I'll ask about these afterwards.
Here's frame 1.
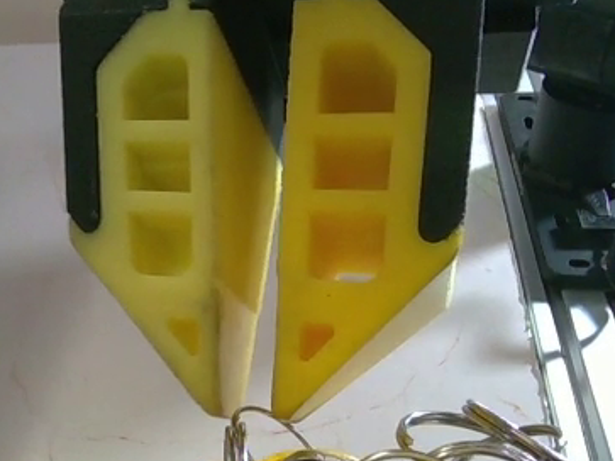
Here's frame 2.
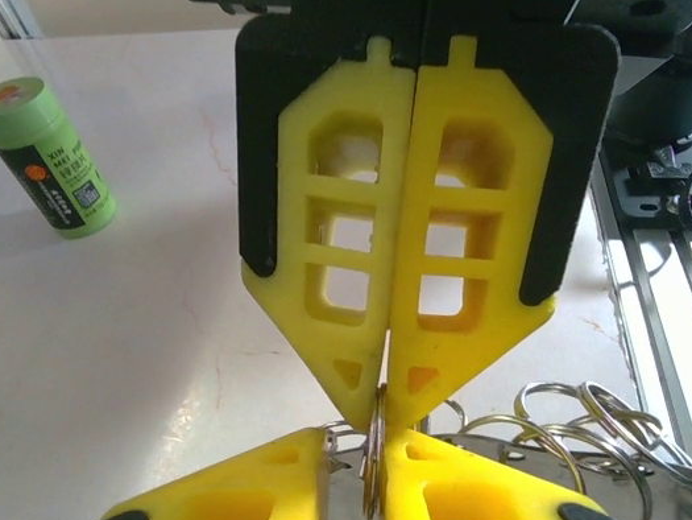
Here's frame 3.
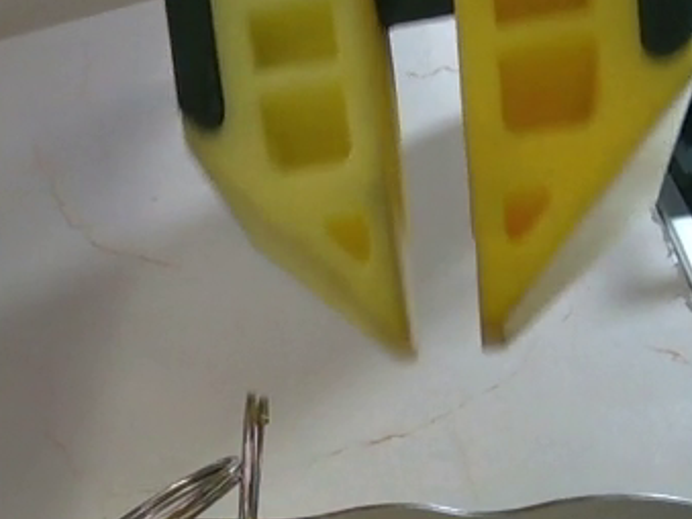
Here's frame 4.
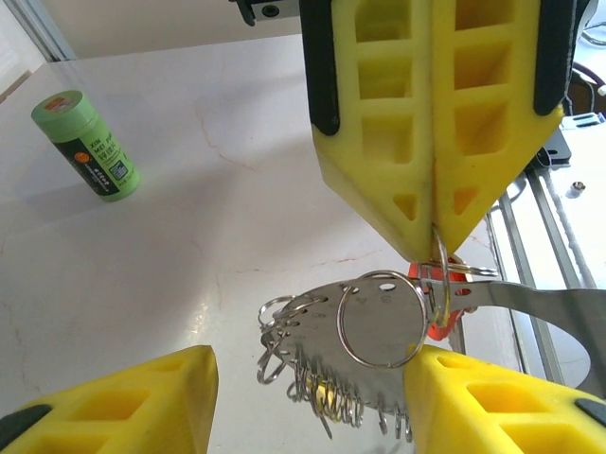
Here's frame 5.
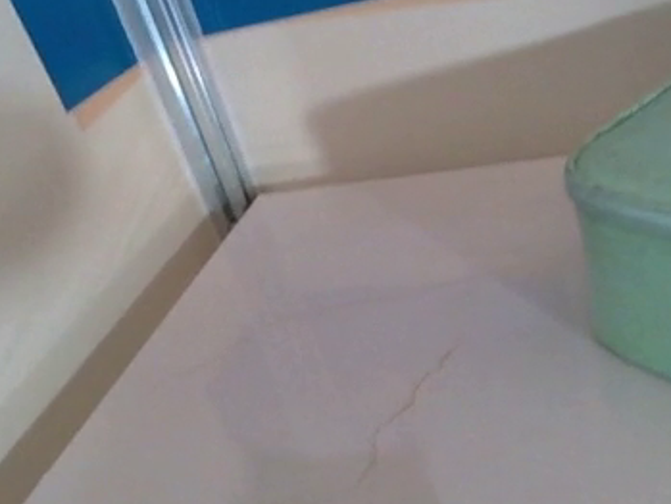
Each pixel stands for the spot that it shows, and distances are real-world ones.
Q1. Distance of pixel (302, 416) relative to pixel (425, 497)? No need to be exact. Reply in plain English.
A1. It's about 9 centimetres.

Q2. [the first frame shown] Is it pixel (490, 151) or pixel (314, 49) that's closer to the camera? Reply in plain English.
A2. That would be pixel (314, 49).

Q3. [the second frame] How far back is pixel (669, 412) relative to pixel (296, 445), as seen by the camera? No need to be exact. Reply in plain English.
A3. 17 centimetres, approximately.

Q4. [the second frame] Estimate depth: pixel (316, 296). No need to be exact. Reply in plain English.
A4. 9 centimetres from the camera.

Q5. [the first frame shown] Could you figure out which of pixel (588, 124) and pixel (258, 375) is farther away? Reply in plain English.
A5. I'd go with pixel (588, 124).

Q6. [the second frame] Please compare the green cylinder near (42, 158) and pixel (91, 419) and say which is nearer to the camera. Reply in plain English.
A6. pixel (91, 419)

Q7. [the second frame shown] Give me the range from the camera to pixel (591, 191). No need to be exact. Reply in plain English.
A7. About 36 centimetres from the camera.

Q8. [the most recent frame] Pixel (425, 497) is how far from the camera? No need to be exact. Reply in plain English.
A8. Roughly 31 centimetres from the viewpoint.

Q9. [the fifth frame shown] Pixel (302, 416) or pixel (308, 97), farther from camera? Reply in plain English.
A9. Pixel (308, 97) is the farther one.

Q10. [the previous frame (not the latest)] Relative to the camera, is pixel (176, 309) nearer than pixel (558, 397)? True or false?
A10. False

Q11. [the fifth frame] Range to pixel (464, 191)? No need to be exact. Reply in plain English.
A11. The camera is 55 centimetres from pixel (464, 191).

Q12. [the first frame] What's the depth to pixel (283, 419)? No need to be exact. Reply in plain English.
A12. It's about 10 centimetres away.

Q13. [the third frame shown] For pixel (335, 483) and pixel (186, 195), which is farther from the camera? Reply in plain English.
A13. The farther one is pixel (186, 195).

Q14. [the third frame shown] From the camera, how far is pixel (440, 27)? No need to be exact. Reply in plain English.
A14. Somewhere near 49 centimetres.

